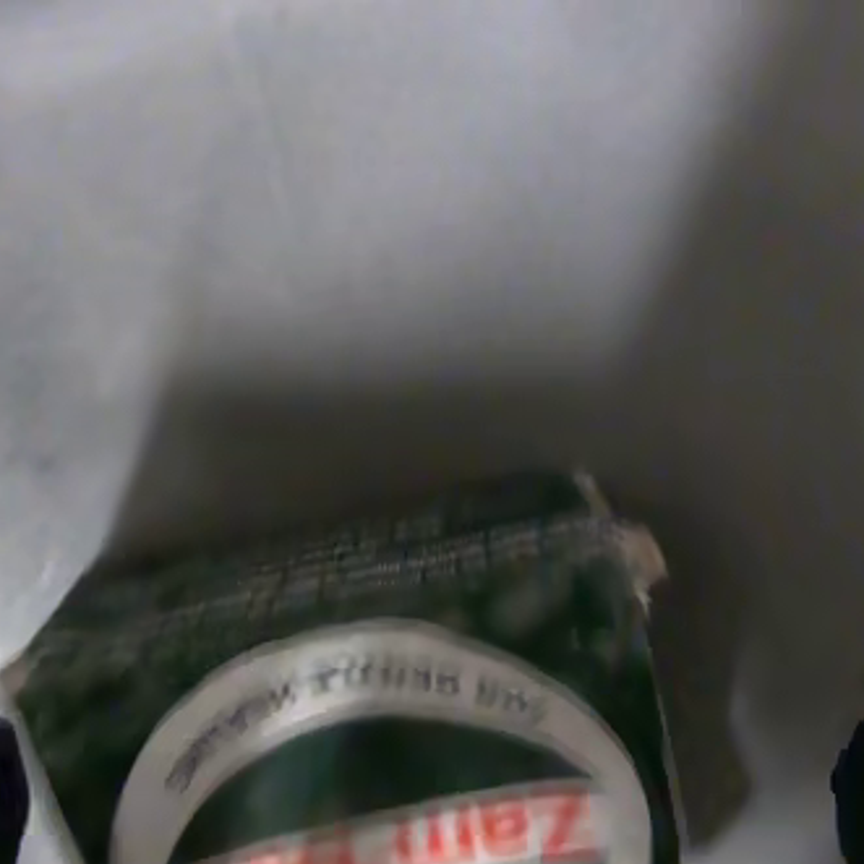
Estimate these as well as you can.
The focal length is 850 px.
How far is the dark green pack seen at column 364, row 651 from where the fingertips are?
roughly 2.4 cm
